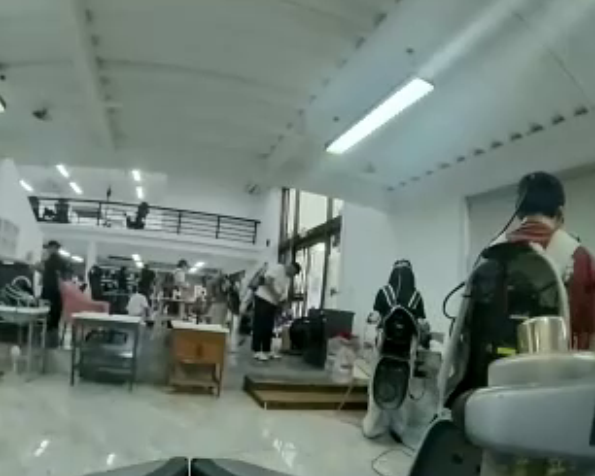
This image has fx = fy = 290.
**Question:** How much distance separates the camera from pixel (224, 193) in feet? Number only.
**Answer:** 18.8

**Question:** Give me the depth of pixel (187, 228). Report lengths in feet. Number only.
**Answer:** 17.2

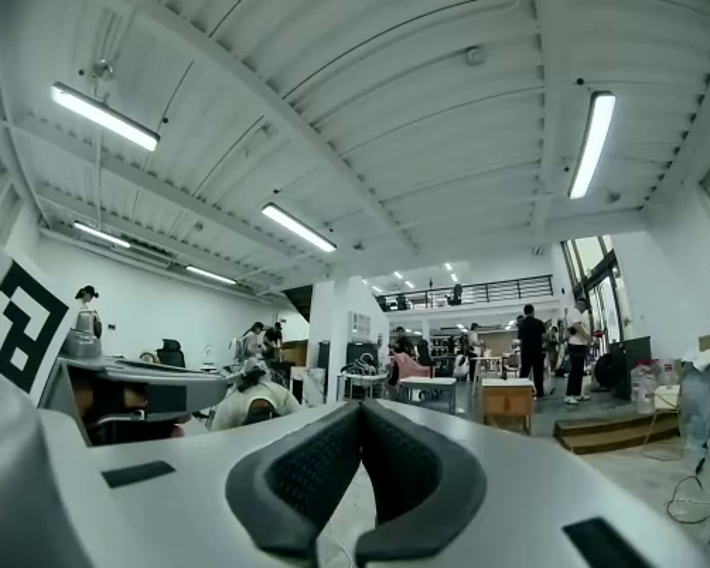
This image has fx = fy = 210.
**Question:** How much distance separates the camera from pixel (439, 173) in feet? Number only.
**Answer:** 6.4

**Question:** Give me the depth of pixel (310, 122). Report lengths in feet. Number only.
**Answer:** 5.0

